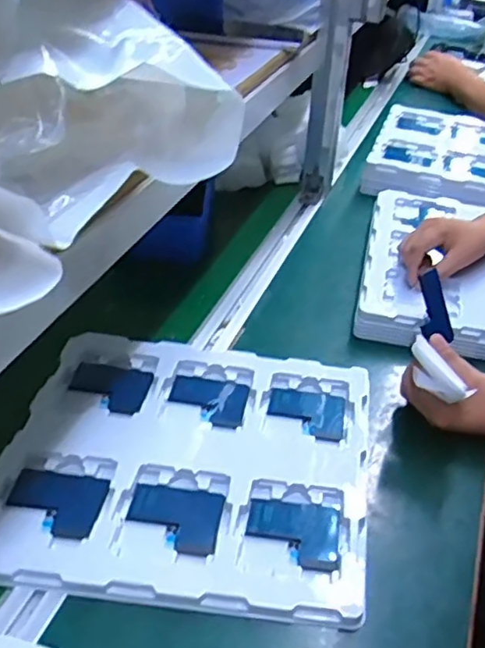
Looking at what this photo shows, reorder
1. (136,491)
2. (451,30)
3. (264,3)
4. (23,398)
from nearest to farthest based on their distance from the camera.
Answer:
(136,491)
(23,398)
(264,3)
(451,30)

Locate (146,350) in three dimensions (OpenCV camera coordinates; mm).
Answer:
(-98, 29, 646)

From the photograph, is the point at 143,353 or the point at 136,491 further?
the point at 143,353

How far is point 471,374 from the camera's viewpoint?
0.543 meters

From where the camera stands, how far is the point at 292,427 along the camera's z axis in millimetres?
577

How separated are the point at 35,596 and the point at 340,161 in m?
0.799

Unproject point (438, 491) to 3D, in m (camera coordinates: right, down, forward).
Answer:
(0.185, 0.158, 0.543)

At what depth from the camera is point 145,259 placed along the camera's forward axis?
2.433 ft

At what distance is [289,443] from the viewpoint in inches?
22.09

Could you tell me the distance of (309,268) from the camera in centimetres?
81.6

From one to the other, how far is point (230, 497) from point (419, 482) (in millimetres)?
181

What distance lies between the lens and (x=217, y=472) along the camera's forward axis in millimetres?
528

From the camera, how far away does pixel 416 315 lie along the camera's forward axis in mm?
659

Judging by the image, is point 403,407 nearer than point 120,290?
Yes

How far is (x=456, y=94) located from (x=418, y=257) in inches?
28.49

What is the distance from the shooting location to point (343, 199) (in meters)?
0.953

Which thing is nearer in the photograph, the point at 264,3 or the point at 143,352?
the point at 143,352

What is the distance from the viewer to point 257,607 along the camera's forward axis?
433 mm

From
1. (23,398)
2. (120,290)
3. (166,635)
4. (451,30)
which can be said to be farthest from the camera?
(451,30)

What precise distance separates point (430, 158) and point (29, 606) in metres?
0.828

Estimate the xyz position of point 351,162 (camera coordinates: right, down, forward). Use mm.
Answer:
(180, -262, 1006)

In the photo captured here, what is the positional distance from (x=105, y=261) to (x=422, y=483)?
1.126 ft

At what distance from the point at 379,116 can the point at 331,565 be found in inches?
35.12
